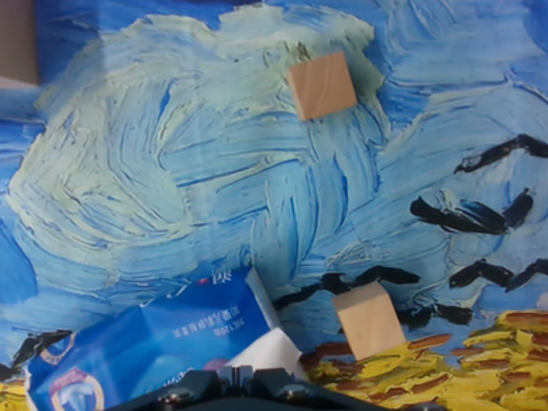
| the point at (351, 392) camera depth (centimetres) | 37.3 |
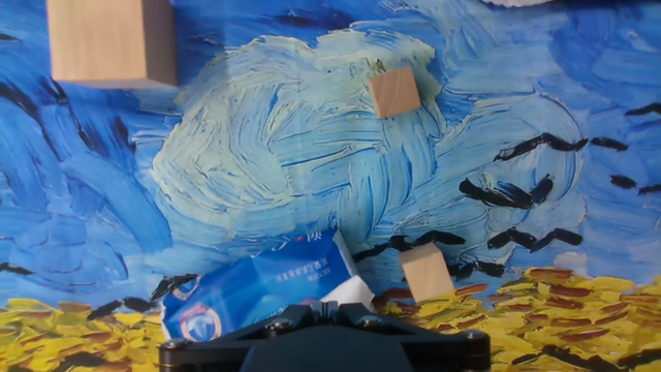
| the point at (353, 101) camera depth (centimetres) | 35.1 |
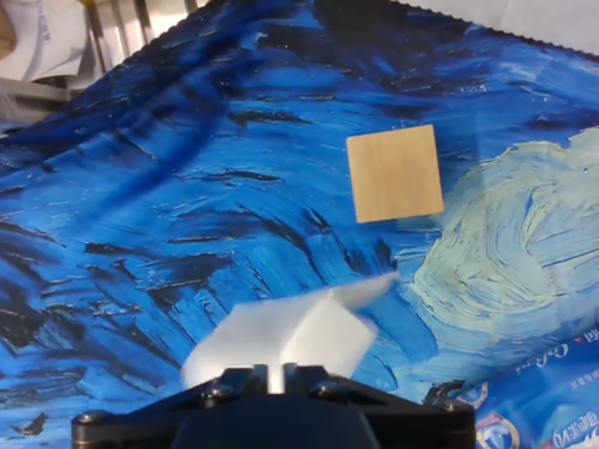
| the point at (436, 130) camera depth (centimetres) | 43.1 |
